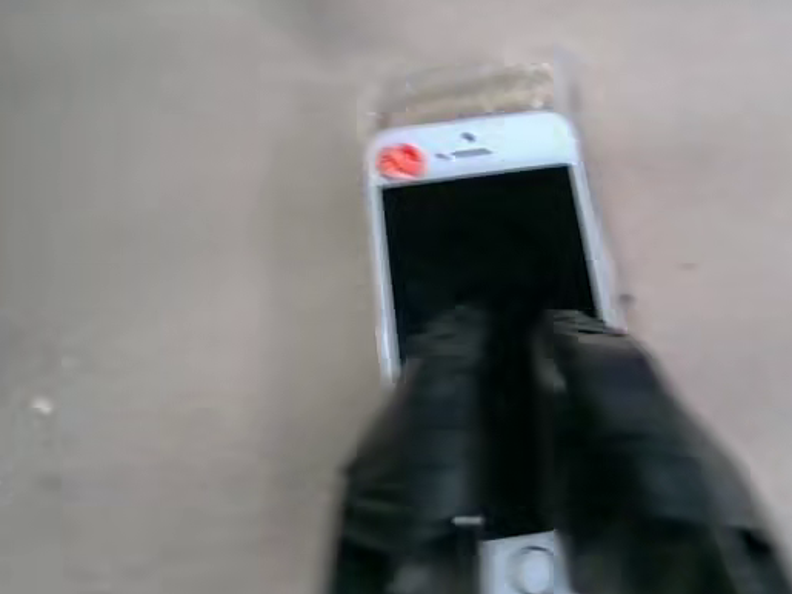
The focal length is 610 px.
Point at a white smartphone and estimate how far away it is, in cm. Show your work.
Pixel: (463, 191)
Edges: (372, 258), (594, 211)
Apparent span = √((594 − 372)² + (258 − 211)²) = 227 px
Actual span ≈ 5.5 cm
Depth = focal length × actual span / apparent span = 610 × 5.5 / 227 = 14.8 cm
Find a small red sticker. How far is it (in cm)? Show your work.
Pixel: (399, 162)
Edges: (377, 160), (423, 160)
Apparent span = 423 − 377 = 46 px
Actual span ≈ 1.2 cm
Depth = focal length × actual span / apparent span = 610 × 1.2 / 46 = 15.9 cm
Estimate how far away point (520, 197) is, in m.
0.148
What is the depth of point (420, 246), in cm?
14.5
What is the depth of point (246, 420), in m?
0.147
